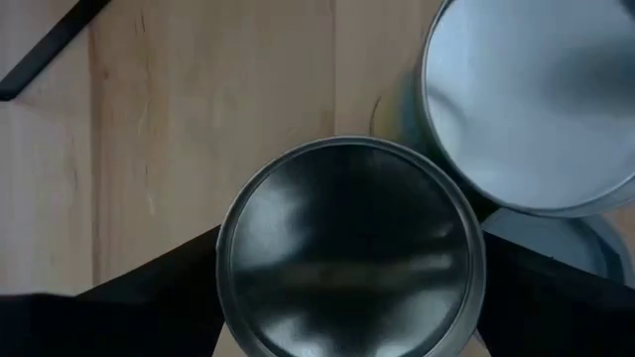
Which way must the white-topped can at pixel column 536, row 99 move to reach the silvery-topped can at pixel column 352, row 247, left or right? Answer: Left
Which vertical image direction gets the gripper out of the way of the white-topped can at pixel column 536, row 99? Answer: Down
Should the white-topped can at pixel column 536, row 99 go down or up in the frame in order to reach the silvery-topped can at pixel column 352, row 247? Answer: Down
